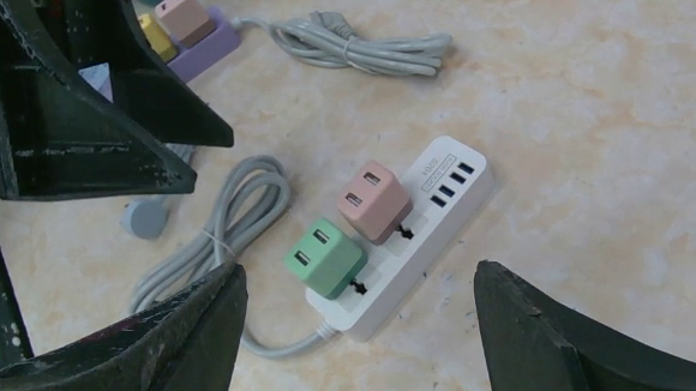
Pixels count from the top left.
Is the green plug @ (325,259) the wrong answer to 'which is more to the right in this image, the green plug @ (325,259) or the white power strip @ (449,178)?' yes
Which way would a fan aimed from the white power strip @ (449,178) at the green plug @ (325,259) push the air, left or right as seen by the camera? left
